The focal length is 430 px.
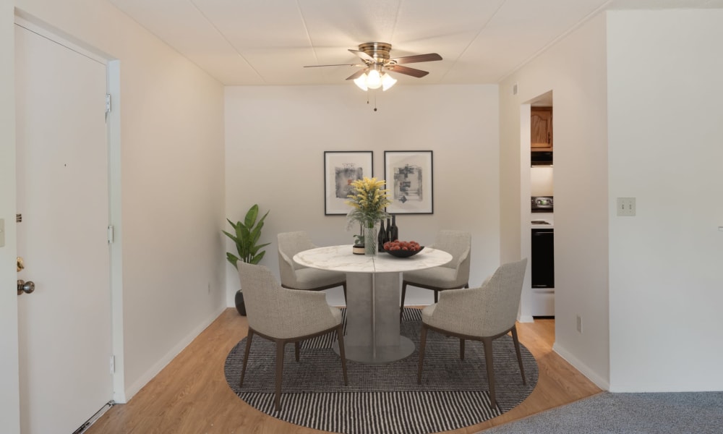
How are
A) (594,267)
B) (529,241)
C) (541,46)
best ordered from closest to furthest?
(594,267) < (541,46) < (529,241)

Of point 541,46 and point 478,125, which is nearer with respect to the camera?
point 541,46

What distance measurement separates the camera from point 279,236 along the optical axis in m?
4.10

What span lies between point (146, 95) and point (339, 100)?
227 cm

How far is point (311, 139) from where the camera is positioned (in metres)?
4.85

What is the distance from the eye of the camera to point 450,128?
4859 millimetres

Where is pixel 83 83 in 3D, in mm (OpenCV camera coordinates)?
(-1574, -755, 2408)

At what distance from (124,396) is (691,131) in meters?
4.02

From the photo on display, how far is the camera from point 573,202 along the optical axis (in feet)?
10.6

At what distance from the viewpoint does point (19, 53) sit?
1.97 meters

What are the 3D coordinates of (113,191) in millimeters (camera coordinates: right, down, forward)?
(-1554, -161, 2670)

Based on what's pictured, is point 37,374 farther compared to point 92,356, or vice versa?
point 92,356

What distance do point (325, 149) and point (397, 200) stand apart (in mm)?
1003

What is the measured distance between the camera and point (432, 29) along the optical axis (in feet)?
10.2

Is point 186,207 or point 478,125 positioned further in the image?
point 478,125

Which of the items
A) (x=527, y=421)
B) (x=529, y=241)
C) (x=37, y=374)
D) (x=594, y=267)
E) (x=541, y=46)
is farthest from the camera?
(x=529, y=241)

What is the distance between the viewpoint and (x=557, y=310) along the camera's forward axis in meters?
3.53

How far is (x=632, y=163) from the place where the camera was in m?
2.78

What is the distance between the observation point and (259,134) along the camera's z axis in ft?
15.9

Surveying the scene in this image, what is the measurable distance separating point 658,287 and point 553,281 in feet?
5.12

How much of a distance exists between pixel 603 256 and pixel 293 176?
10.5ft

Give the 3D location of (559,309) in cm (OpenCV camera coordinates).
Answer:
(162, 75, 348)

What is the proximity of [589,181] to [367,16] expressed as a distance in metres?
1.92
